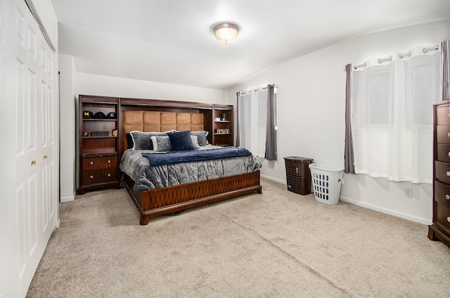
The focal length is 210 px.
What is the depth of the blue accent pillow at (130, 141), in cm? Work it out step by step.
Endpoints: (128, 132), (130, 148)
True size ≈ 33.6 cm
Apparent size = √((130 − 128)² + (148 − 132)²) = 16 px
Distance = focal length × true size / apparent size = 210 × 33.6 / 16 = 441.0 cm
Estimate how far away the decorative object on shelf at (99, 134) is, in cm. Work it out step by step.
Endpoints: (90, 133), (109, 133)
True size ≈ 36.5 cm
Apparent size = 109 − 90 = 19 px
Distance = focal length × true size / apparent size = 210 × 36.5 / 19 = 403.4 cm
